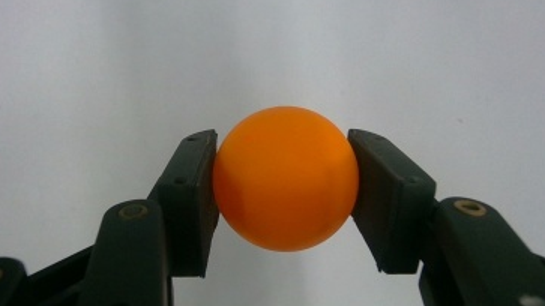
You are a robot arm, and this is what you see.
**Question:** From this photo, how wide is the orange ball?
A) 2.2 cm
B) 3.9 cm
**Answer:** B) 3.9 cm

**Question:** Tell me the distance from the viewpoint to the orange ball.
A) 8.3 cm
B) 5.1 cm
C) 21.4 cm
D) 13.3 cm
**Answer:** A) 8.3 cm

